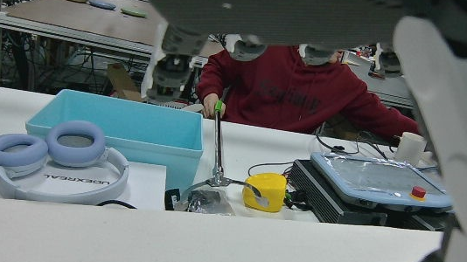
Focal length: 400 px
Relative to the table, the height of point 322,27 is thirty-four centimetres.
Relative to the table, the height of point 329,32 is thirty-four centimetres.
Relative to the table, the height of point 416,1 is thirty-six centimetres.
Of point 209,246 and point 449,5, point 209,246 is lower.
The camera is thirty-five centimetres above the table.
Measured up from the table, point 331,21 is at thirty-four centimetres.
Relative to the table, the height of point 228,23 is thirty-three centimetres.
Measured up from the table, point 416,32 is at thirty-five centimetres.
